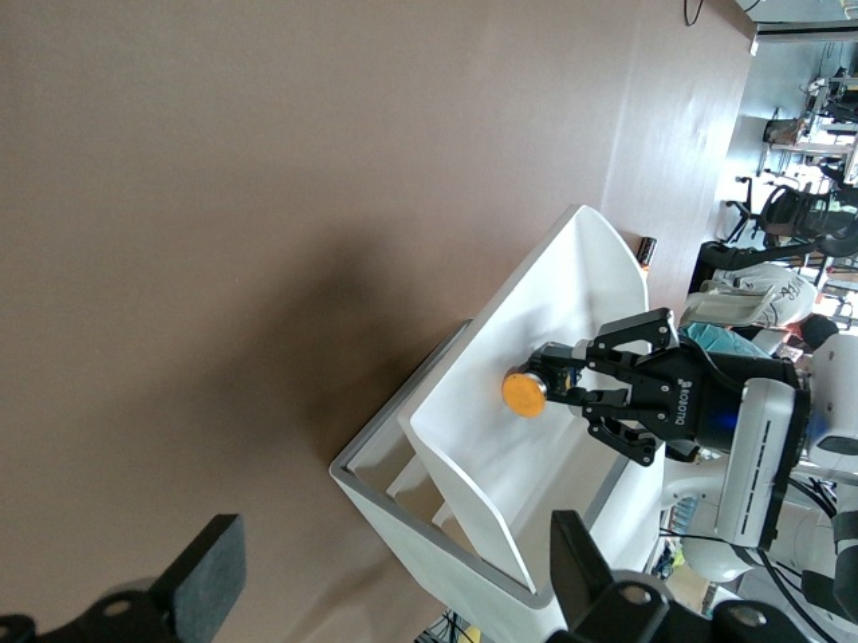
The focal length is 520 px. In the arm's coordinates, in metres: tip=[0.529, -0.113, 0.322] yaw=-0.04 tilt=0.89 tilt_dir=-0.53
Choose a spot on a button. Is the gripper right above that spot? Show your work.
Button: pixel (526, 394)
Where the gripper would land: (77, 283)
Gap right in the image ≈ 0.229 m
Gap up in the image ≈ -0.109 m
Image right, in the arm's axes = (cos(yaw), sin(yaw)) = (cos(-0.04), sin(-0.04)) = (0.999, -0.040)
Image up, in the arm's axes = (-sin(yaw), cos(yaw)) = (0.040, 0.999)
Move = gap right × image right + gap up × image up = 0.229 × (0.999, -0.040) + (-0.109) × (0.040, 0.999) = (0.224, -0.118) m
Target = tip + move = (0.529, -0.113) + (0.224, -0.118) = (0.753, -0.231) m
Distance to move = √(0.224² + (-0.118)²) = 0.253 m
Lined up (within 0.02 m)? 0.253 ≥ 0.02, so no
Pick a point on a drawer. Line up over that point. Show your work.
Drawer: pixel (536, 294)
Where the gripper would land: (77, 283)
Gap right in the image ≈ 0.272 m
Gap up in the image ≈ -0.041 m
Image right, in the arm's axes = (cos(yaw), sin(yaw)) = (cos(-0.04), sin(-0.04)) = (0.999, -0.040)
Image up, in the arm's axes = (-sin(yaw), cos(yaw)) = (0.040, 0.999)
Move = gap right × image right + gap up × image up = 0.272 × (0.999, -0.040) + (-0.041) × (0.040, 0.999) = (0.270, -0.052) m
Target = tip + move = (0.529, -0.113) + (0.270, -0.052) = (0.799, -0.165) m
Distance to move = √(0.270² + (-0.052)²) = 0.275 m
Lined up already (within 0.02 m)? 0.275 ≥ 0.02, so no
